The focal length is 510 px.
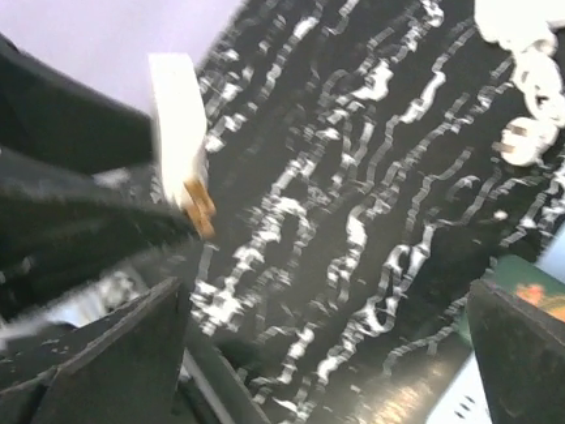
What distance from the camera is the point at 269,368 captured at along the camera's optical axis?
453 mm

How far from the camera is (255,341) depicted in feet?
1.542

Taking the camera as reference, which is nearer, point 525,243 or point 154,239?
point 154,239

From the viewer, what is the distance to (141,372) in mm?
116

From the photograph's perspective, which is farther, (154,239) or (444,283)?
(444,283)

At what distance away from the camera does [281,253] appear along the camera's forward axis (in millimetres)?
480

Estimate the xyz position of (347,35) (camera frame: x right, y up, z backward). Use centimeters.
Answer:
(6.5, 17.4, -50.4)

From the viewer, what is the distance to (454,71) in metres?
0.422

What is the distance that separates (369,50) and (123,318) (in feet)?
1.394

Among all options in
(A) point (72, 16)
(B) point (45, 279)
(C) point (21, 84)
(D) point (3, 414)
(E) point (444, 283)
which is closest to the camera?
(D) point (3, 414)

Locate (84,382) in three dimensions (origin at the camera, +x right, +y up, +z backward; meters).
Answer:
(-0.034, -0.029, -0.091)

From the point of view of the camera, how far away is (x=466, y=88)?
41.1cm

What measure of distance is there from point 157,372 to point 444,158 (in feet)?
1.097

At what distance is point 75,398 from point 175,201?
12.2cm

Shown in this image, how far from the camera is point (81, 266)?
18.9 centimetres

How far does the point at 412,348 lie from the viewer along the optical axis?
379mm

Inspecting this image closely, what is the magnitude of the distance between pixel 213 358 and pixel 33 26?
39.6 cm

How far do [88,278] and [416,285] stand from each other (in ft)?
0.875

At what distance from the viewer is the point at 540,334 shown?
0.094 m

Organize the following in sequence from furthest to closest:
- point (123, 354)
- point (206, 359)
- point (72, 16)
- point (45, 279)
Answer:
point (72, 16)
point (206, 359)
point (45, 279)
point (123, 354)

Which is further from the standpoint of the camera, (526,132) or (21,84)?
(526,132)

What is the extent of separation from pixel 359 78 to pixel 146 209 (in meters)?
0.334

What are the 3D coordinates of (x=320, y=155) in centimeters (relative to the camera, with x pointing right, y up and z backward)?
(3.6, 5.3, -48.3)
